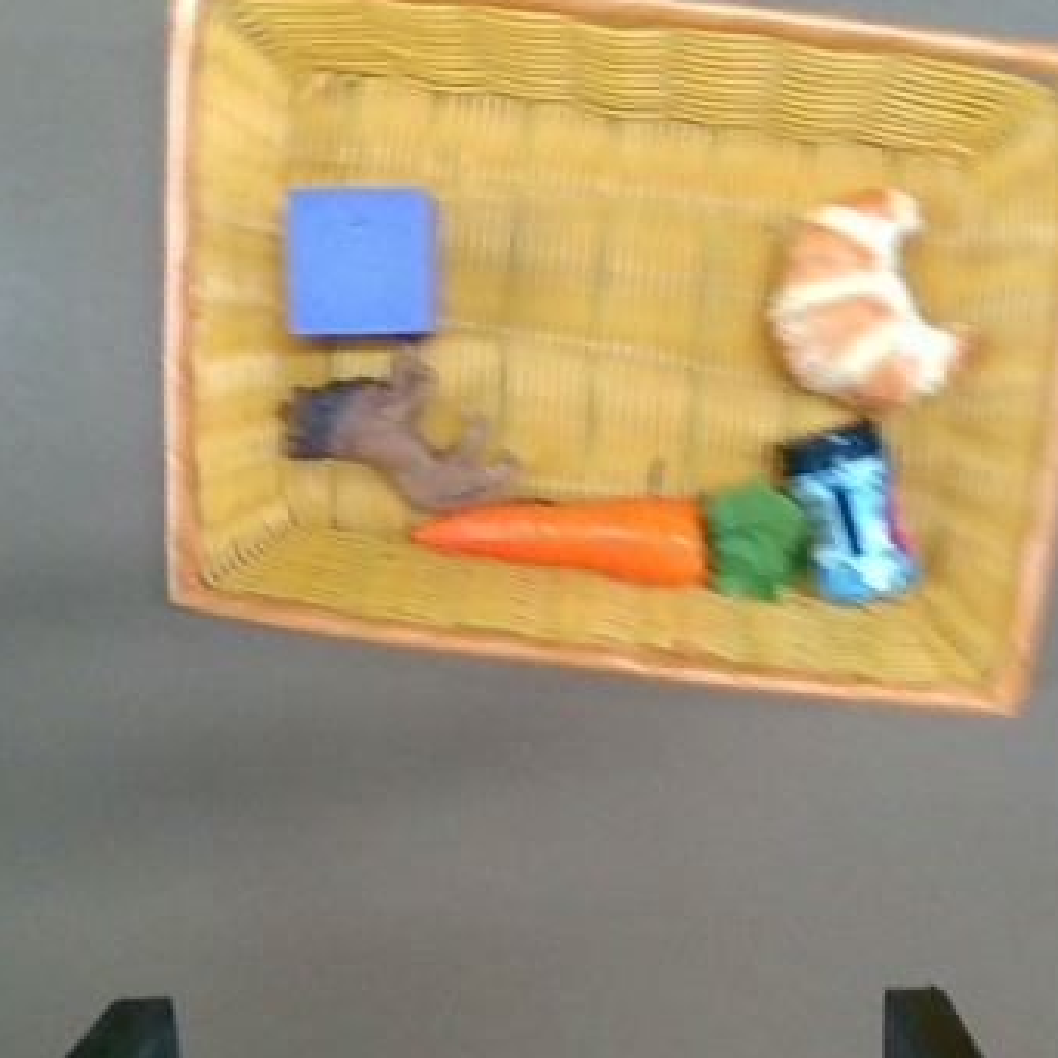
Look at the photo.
How broad is the purple cube, in centimetres? Reply in plain English.
Around 6.4 centimetres across.
What is the depth value of the carrot, in centimetres? Reply in plain English.
Close to 56.3 centimetres.
Tell me the distance between the camera and the yellow basket. Report lengths in centimetres. Reply in plain English.
I'd estimate 56.0 centimetres.
